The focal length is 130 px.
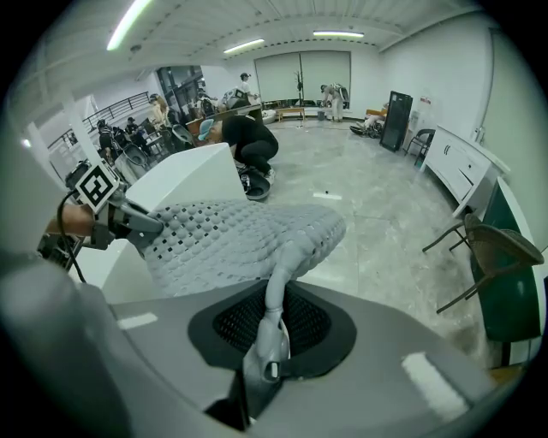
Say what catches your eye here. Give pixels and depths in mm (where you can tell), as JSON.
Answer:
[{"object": "crouching person", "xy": [243, 142], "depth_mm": 1061}, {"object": "mat", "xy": [232, 239]}]

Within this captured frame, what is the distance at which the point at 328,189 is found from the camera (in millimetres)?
1161

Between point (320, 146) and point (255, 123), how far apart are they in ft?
4.375

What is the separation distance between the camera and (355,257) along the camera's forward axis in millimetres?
701

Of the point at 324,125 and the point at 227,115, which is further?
the point at 324,125

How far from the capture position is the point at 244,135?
1023 millimetres

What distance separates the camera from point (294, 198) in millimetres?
1141

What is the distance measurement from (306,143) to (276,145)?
4.005ft

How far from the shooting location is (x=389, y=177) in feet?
3.887

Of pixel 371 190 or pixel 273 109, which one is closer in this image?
pixel 371 190

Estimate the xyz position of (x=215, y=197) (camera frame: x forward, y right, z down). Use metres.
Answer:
(0.686, -0.354, -0.106)

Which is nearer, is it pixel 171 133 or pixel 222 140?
pixel 222 140

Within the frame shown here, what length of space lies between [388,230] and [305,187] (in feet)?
2.646

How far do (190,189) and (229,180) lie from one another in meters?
0.314

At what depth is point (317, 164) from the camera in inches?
59.64

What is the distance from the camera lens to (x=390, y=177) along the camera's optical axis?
3.879 feet

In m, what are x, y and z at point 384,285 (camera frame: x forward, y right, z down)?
(0.551, 0.615, 0.399)

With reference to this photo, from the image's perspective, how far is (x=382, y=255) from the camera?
2.200 ft
